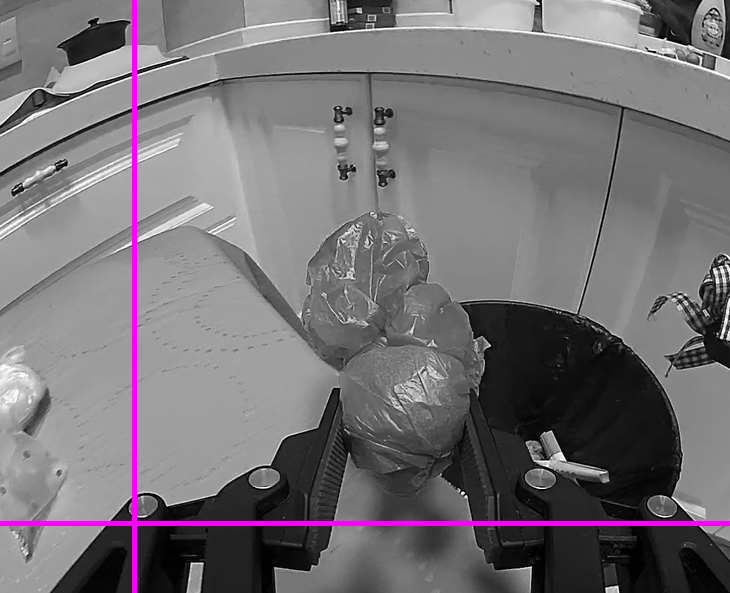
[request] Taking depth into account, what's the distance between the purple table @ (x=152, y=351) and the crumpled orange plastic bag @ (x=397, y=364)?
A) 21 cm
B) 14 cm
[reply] A) 21 cm
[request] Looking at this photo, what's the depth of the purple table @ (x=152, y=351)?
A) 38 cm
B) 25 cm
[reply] B) 25 cm
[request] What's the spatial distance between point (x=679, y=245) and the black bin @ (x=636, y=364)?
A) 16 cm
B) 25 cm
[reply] A) 16 cm
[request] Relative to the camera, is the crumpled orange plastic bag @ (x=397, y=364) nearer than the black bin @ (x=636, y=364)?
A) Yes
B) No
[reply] A) Yes
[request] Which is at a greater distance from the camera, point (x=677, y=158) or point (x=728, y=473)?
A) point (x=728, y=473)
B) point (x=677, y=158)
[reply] A) point (x=728, y=473)
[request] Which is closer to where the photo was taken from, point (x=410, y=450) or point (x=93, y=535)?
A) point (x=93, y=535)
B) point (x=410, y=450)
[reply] B) point (x=410, y=450)
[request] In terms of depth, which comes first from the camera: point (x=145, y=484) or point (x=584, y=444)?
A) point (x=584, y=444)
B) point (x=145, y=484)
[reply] B) point (x=145, y=484)
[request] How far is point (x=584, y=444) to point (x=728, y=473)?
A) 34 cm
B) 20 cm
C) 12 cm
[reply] A) 34 cm
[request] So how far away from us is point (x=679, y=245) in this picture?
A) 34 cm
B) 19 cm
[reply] A) 34 cm
